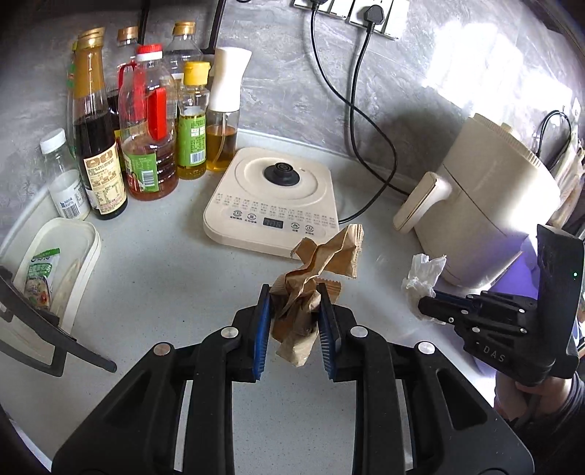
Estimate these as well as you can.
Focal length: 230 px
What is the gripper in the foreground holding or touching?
A crumpled piece of brown paper.
Find the distance between the spot at column 422, row 278 and the camera. Measure in inches. Digits only.
7.8
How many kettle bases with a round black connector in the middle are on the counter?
There is one.
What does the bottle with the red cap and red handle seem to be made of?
It seems to be made of clear plastic.
